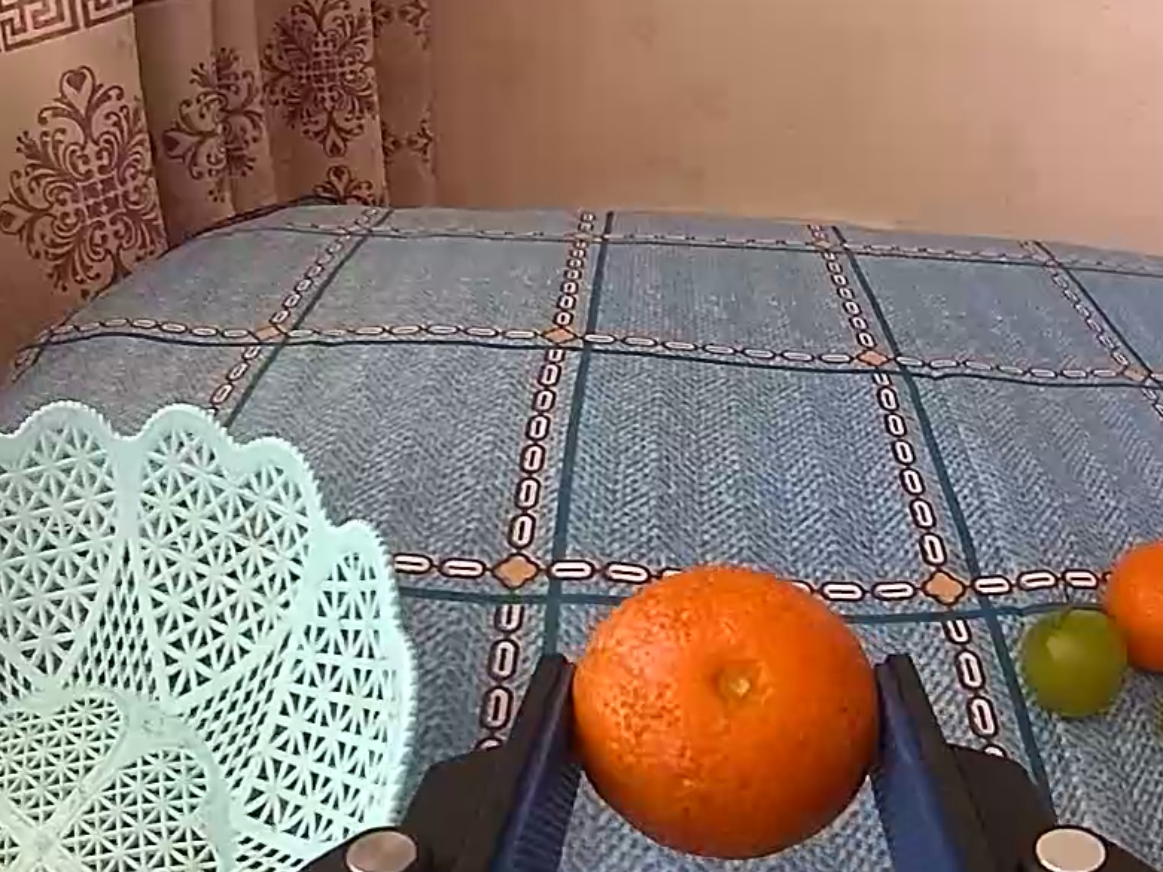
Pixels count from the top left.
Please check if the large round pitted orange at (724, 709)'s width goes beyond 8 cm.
no
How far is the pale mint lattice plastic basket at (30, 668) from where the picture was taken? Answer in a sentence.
The z-distance from the camera to the pale mint lattice plastic basket at (30, 668) is 20.0 cm.
